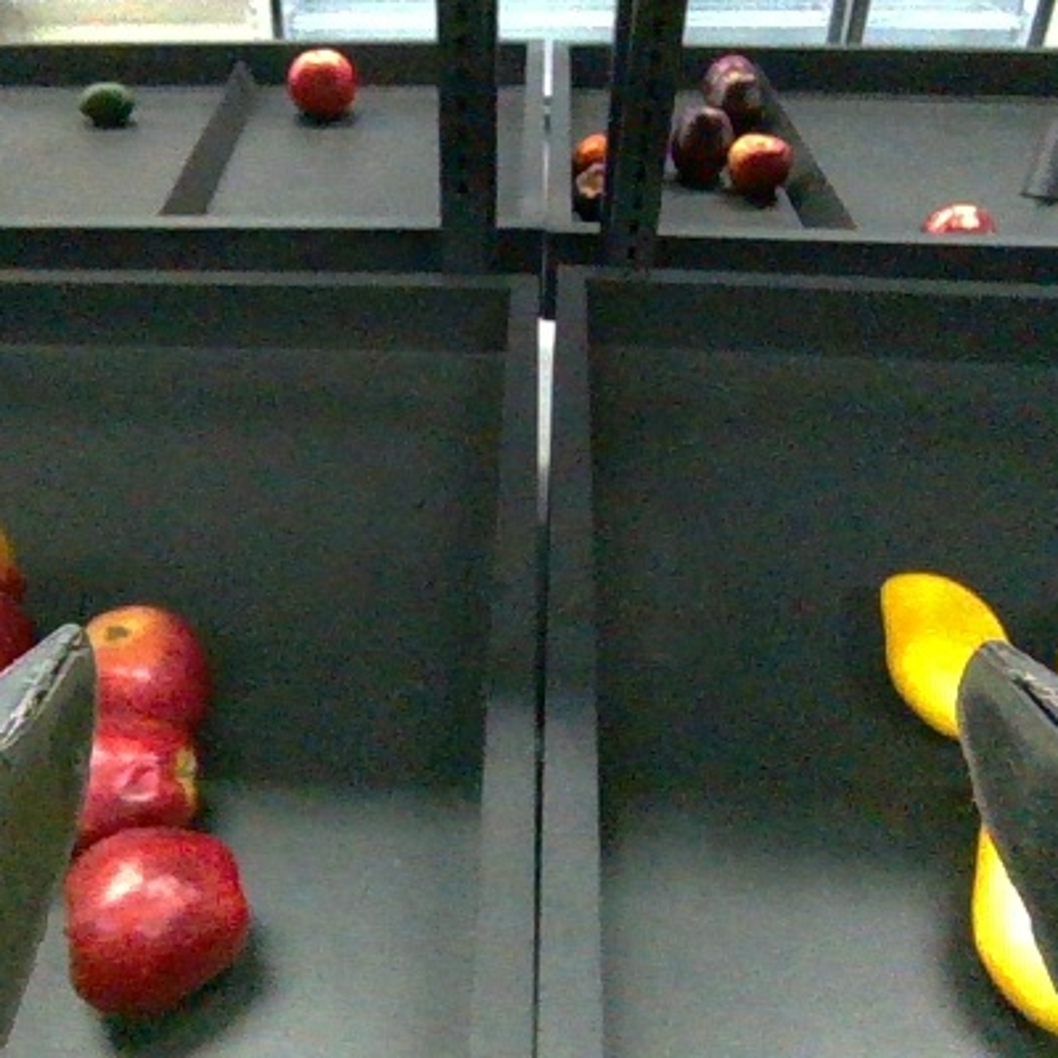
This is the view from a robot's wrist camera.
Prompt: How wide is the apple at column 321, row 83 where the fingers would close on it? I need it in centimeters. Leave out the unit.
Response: 10.2

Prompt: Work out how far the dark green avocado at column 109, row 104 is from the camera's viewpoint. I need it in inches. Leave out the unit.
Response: 58.6

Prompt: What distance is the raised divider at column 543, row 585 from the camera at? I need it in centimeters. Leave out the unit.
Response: 66.4

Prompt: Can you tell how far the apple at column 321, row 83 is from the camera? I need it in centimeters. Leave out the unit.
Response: 149.1

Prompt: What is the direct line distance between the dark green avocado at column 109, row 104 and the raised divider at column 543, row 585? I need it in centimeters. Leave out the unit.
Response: 113.3

